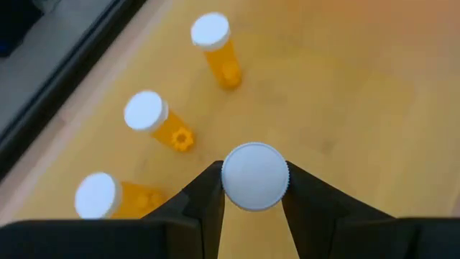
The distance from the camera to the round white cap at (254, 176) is 9 cm.
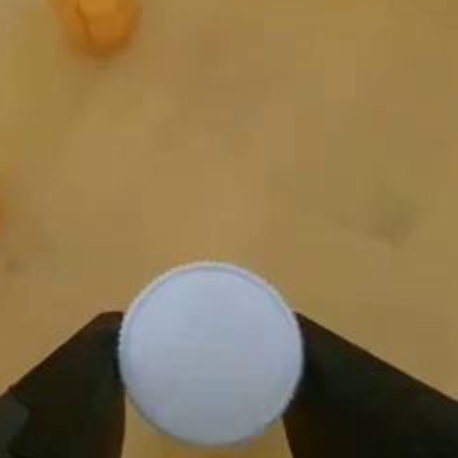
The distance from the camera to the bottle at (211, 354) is 9 cm.
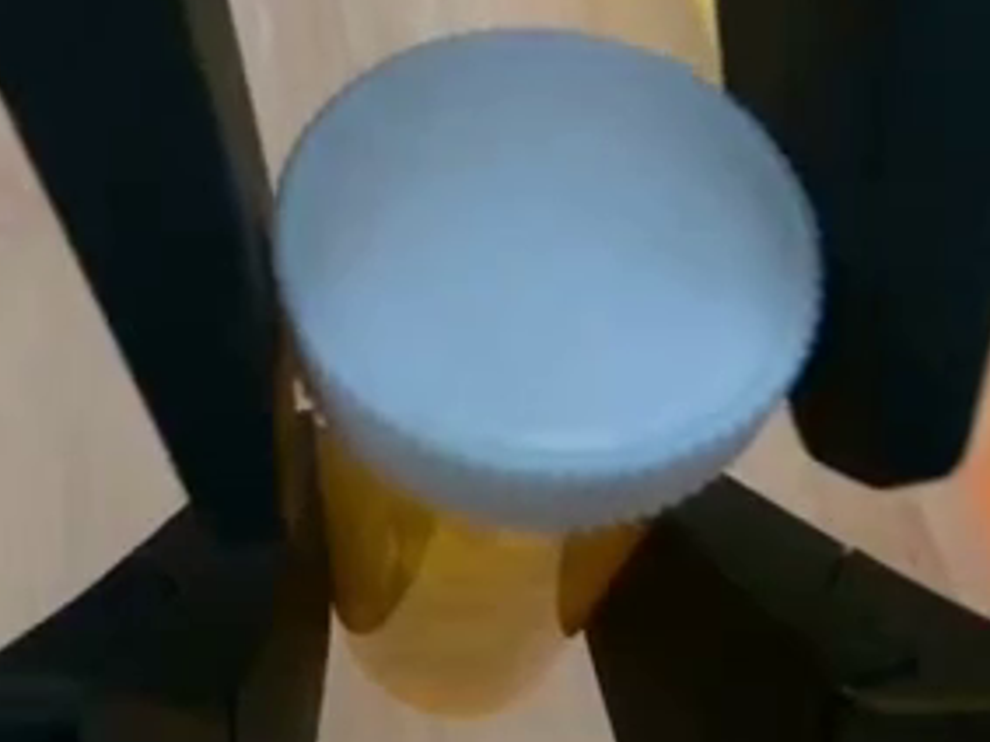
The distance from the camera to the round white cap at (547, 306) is 5 cm.
